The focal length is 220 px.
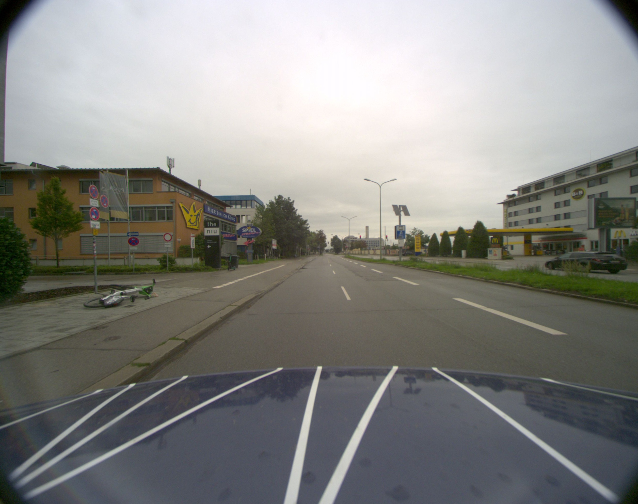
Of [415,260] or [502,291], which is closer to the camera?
[502,291]

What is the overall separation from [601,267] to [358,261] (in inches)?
869

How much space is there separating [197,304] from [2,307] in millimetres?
4567

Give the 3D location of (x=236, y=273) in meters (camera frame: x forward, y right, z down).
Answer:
(15.33, -5.70, 1.32)

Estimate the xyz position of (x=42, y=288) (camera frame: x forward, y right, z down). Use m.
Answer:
(9.44, -11.72, 1.44)

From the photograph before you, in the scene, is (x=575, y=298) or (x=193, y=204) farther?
(x=193, y=204)

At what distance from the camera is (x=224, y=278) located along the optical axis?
12825mm

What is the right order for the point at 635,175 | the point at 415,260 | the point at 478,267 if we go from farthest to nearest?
1. the point at 635,175
2. the point at 415,260
3. the point at 478,267

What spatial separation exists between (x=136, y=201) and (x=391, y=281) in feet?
89.3

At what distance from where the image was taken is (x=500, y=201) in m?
64.1

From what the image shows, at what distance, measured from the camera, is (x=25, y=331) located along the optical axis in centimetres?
429

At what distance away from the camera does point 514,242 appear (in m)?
60.7

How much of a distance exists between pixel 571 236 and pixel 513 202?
17230 millimetres

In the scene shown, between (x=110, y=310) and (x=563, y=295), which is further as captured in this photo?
(x=563, y=295)

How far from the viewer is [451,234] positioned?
4888 centimetres

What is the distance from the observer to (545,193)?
171ft

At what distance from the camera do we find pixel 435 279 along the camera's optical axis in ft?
39.6

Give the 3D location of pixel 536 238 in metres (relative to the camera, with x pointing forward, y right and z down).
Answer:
(54.20, 52.42, -3.93)

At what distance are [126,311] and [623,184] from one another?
67072 mm

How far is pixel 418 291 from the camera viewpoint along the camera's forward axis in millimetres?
8959

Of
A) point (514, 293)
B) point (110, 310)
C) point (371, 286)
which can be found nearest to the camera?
point (110, 310)

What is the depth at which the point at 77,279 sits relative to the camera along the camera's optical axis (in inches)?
514

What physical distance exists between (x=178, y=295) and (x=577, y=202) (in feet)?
228
